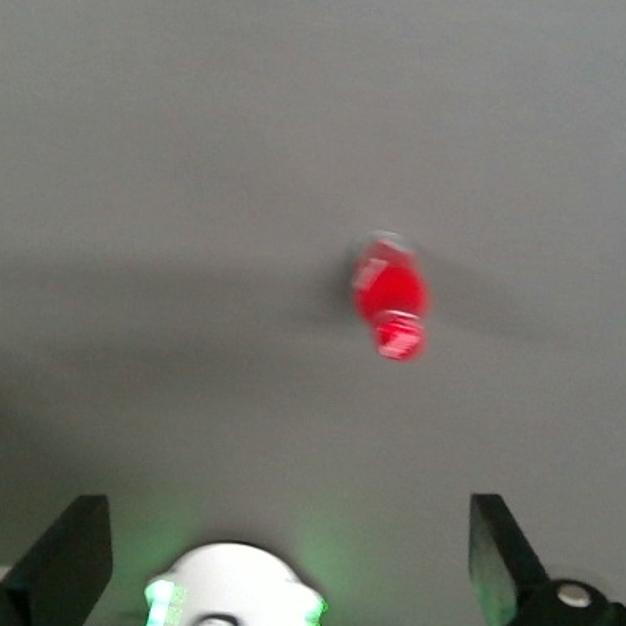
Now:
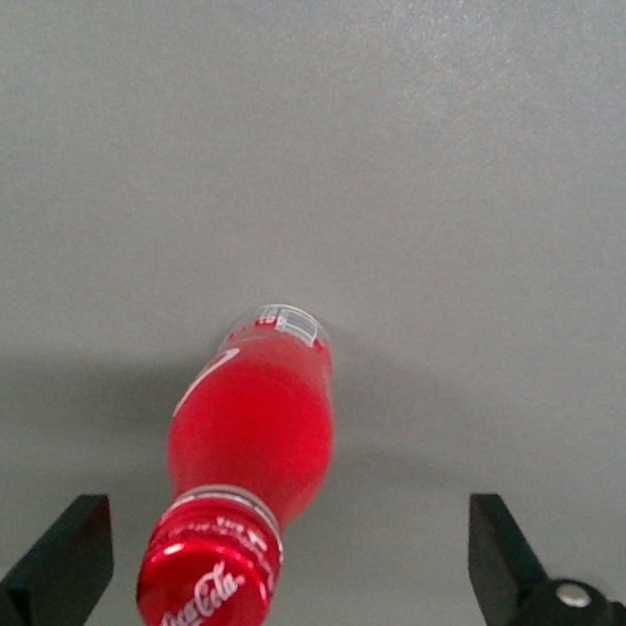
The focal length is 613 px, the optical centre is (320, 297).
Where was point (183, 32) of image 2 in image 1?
[322, 91]
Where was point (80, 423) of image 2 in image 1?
[266, 299]
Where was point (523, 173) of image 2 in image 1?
[505, 162]
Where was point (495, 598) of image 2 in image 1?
on the gripper
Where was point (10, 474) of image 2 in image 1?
[230, 326]
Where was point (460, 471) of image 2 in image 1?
[467, 321]
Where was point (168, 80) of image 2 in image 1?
[314, 117]
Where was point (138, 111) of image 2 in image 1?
[298, 134]
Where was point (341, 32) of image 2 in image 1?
[407, 89]
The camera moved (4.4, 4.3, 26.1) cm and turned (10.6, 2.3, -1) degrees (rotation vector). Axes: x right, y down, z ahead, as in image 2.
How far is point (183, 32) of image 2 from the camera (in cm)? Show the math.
In image 1: (322, 91)
Lens distortion: small
Corrected for the turn = (322, 91) rotated by (-10.6, -2.3, 1) degrees = (300, 211)
Parallax in y = 211 - 32 = 179 px
Pixels from centre = 211 - 297 = -86 px
Depth = (focal length * move down - pixels from centre * move ahead) / parallax = (613 * 4.3 - (-86) * 26.1) / 179 = (2635.9 - (-2244.6)) / 179 = 4880.5 / 179 = 27.3 cm
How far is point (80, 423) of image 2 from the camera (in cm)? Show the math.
In image 1: (266, 299)
Lens distortion: small
Corrected for the turn = (266, 299) rotated by (-10.6, -2.3, 1) degrees = (239, 413)
Parallax in x = 239 - 80 = 159 px
Pixels from centre = 239 - 320 = -81 px
Depth = (focal length * move right - pixels from centre * move ahead) / parallax = (613 * 4.4 - (-81) * 26.1) / 159 = (2697.2 - (-2114.1)) / 159 = 4811.3 / 159 = 30.3 cm
